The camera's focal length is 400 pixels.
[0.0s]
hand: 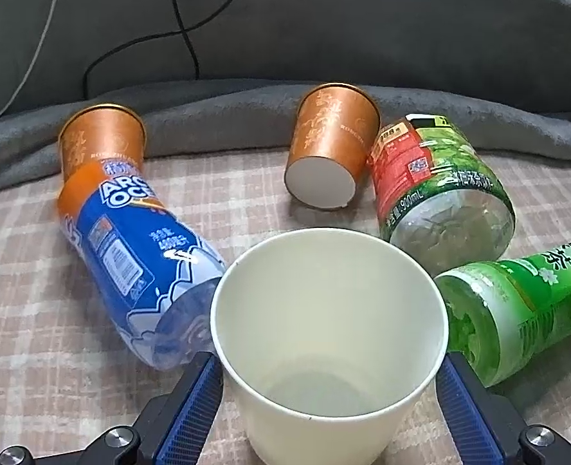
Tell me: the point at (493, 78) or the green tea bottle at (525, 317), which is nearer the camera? green tea bottle at (525, 317)
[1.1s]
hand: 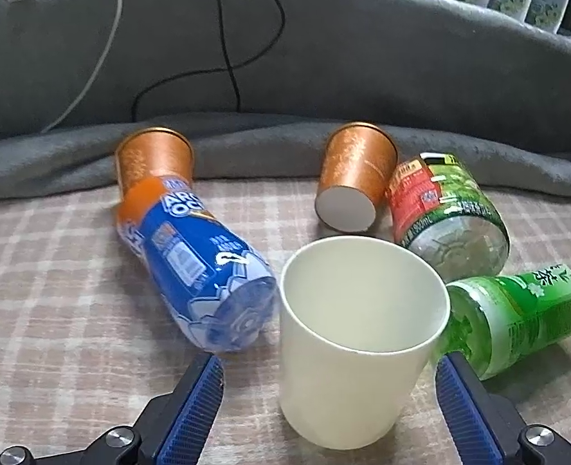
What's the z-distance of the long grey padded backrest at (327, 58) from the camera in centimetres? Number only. 36.9
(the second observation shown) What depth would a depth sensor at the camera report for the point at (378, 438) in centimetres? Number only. 19.7
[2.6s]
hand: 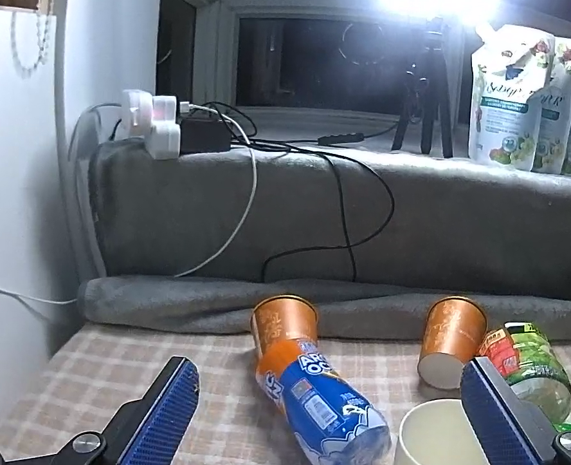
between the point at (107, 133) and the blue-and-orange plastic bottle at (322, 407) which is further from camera point at (107, 133)
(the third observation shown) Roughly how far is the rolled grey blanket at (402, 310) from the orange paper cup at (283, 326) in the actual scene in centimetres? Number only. 15.0
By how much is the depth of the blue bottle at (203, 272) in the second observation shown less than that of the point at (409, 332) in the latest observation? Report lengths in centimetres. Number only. 22.4
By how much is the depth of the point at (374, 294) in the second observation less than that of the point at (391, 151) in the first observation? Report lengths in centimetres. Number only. 5.3
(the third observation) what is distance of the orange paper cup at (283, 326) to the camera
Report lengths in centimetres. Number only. 36.9
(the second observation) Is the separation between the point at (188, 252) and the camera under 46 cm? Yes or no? Yes.
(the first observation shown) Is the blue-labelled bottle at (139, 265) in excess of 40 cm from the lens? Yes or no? No.
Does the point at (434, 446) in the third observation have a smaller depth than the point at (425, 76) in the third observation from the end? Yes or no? Yes.
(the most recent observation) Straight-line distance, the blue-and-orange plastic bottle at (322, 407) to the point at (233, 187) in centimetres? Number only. 27.1
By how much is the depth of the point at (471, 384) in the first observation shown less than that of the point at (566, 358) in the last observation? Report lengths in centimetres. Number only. 29.3
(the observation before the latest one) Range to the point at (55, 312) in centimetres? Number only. 25.0
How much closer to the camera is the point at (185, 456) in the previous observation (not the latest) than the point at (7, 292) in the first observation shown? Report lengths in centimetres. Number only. 14.1
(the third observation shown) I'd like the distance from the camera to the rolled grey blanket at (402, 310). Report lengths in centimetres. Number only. 43.3
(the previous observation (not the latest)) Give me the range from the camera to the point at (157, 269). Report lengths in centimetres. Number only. 23.5
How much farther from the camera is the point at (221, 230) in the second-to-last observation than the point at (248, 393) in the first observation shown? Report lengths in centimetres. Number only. 13.7
